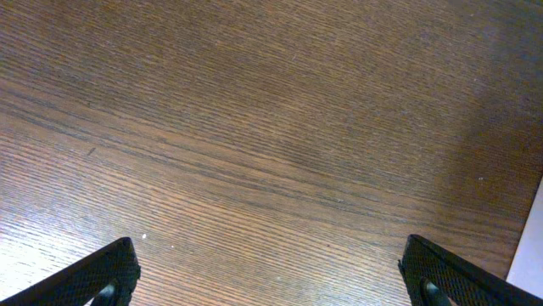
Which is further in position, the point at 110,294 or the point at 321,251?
the point at 321,251

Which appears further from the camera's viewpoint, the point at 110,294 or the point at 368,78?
the point at 368,78

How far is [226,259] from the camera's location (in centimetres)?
16.7

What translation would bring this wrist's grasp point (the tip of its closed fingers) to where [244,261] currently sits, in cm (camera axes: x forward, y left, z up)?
(7.2, 1.6, -3.2)

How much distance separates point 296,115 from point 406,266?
3.99 inches

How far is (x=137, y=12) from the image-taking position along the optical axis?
0.163 meters

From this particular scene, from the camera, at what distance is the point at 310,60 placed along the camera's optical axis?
167 mm

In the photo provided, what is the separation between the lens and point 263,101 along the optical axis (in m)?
0.166

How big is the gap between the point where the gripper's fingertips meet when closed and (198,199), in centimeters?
8.3

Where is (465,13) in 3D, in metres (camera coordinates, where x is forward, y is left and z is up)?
(0.171, -0.121, 0.088)

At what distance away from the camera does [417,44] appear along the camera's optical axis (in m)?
0.170

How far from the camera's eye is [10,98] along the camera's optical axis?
16.0 cm

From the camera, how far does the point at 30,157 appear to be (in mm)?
161

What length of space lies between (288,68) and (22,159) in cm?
16.6

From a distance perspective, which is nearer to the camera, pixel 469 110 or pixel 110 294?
pixel 110 294

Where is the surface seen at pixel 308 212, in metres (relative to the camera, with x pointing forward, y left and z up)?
(0.168, -0.022, -0.036)

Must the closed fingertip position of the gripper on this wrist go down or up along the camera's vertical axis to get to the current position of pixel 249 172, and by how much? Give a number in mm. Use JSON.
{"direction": "up", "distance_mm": 22}

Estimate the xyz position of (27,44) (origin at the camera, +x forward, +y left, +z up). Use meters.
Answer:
(0.160, 0.144, 0.064)

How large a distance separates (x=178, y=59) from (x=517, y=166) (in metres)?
0.221

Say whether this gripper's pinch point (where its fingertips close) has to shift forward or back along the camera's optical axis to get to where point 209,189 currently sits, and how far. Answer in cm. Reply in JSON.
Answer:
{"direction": "forward", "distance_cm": 7.0}

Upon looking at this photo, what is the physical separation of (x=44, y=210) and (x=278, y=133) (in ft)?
0.480

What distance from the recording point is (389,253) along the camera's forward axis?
0.171 m

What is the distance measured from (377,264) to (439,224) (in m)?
0.046

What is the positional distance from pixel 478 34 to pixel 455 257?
16.2cm

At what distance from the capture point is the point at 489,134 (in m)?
0.172
